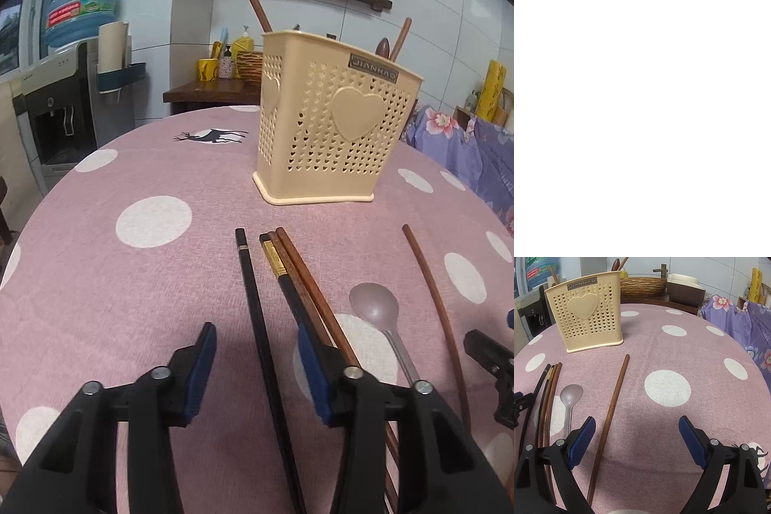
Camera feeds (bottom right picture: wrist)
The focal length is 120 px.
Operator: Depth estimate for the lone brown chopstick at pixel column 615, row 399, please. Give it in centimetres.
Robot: About 15.9 centimetres
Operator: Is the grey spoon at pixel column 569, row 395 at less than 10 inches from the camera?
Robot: Yes
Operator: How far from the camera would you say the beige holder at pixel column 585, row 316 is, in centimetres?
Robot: About 17.8 centimetres
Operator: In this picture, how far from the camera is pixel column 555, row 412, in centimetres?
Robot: About 14.1 centimetres
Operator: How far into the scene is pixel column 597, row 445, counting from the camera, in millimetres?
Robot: About 121 millimetres
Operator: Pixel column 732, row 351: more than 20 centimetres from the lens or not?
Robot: Yes
